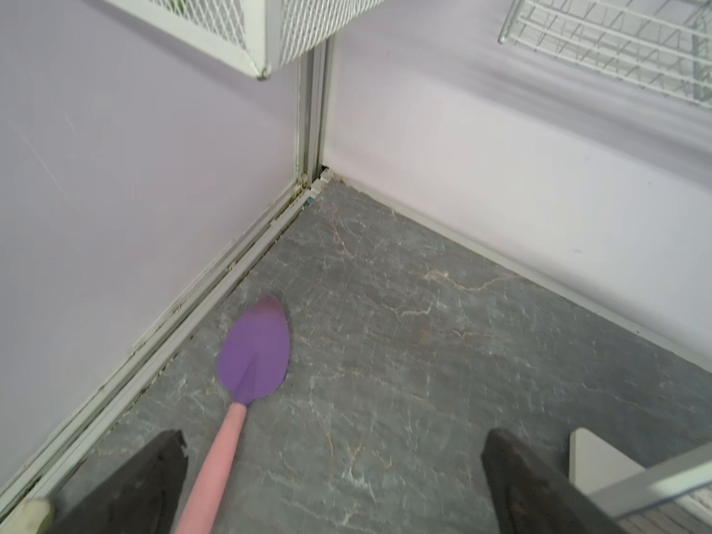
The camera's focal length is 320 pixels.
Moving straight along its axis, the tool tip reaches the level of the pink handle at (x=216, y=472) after 10.1 cm.
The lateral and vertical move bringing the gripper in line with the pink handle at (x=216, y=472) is 9.1 cm to the left and 17.1 cm down.
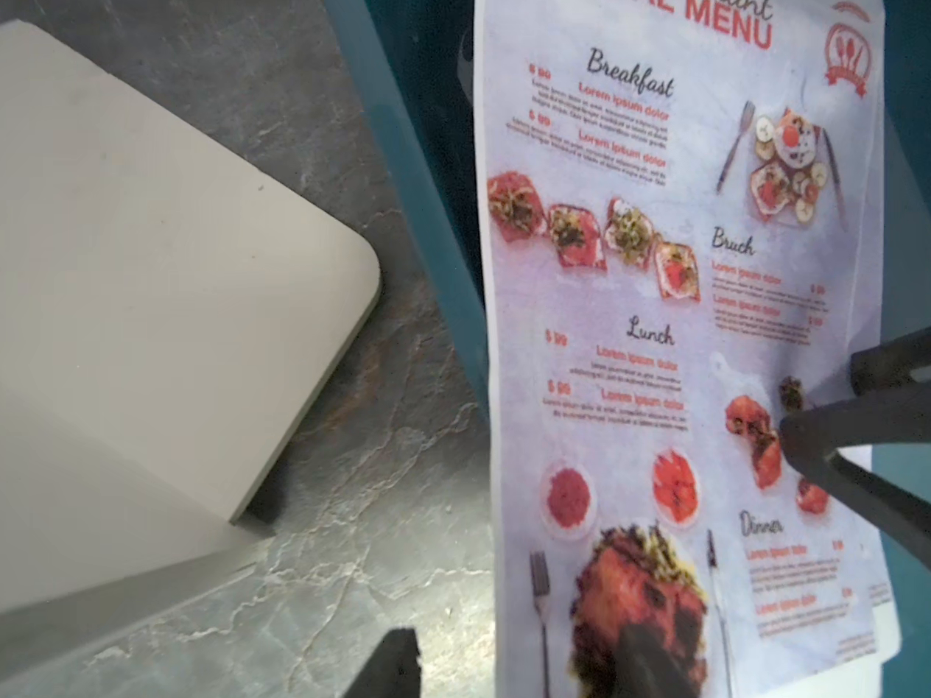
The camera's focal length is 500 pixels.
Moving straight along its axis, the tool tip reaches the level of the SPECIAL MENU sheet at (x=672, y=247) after 8.7 cm.
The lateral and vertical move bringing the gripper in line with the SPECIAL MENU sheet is 5.0 cm to the right and 5.3 cm up.
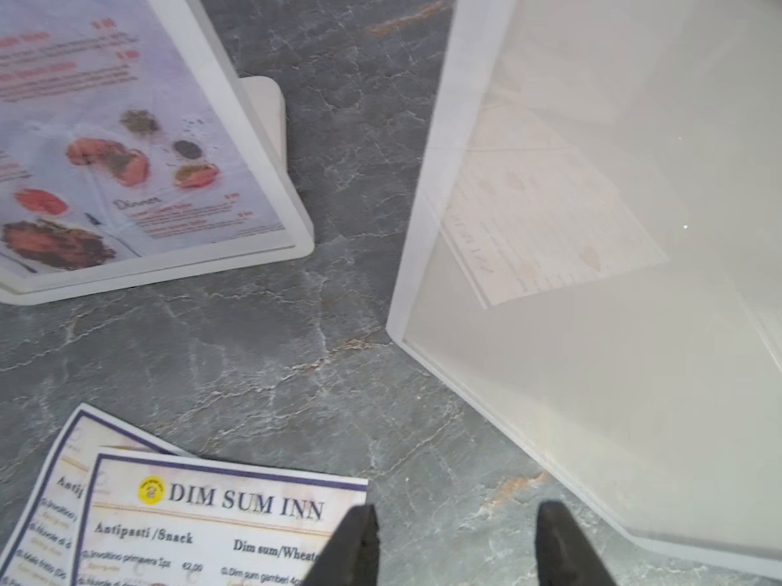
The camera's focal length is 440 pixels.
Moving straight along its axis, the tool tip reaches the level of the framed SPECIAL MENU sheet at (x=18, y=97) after 9.2 cm.
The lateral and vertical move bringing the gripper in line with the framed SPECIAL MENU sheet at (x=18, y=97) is 14.0 cm to the left and 7.3 cm up.
